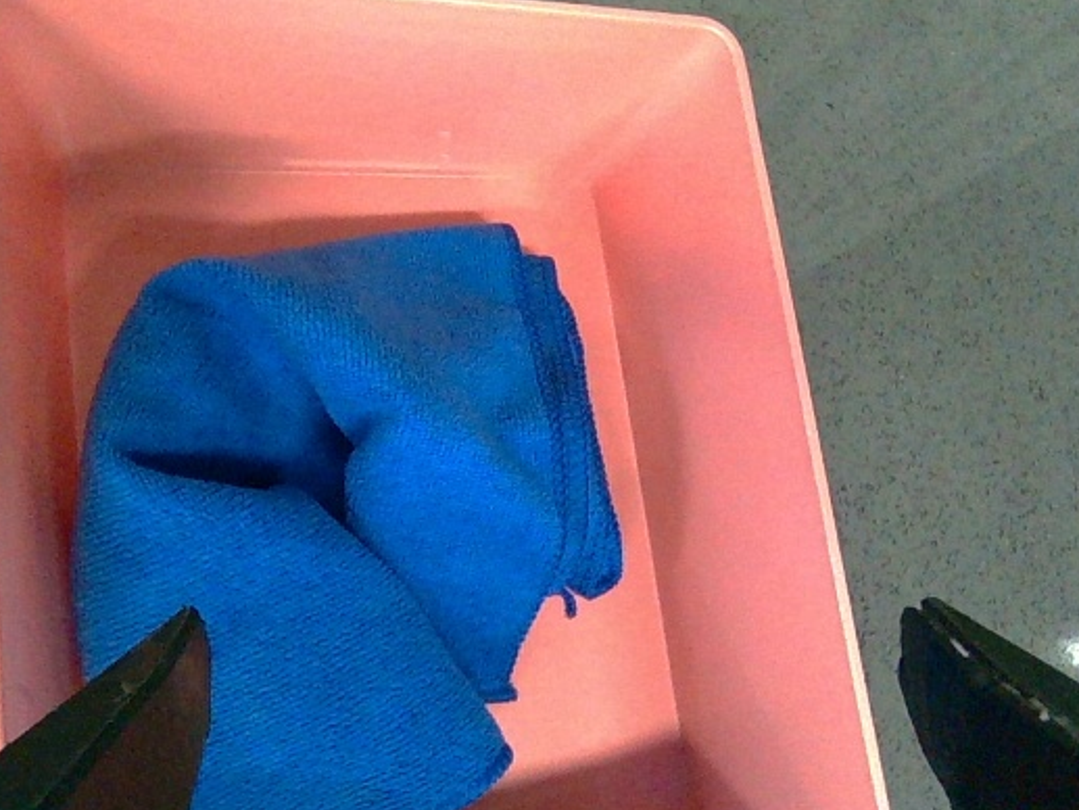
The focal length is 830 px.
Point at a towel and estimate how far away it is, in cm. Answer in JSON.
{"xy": [334, 556], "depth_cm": 26.1}
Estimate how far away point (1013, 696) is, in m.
0.081
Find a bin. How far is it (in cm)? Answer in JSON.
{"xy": [721, 410], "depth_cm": 31.7}
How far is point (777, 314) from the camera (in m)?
0.288
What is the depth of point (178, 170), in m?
0.329
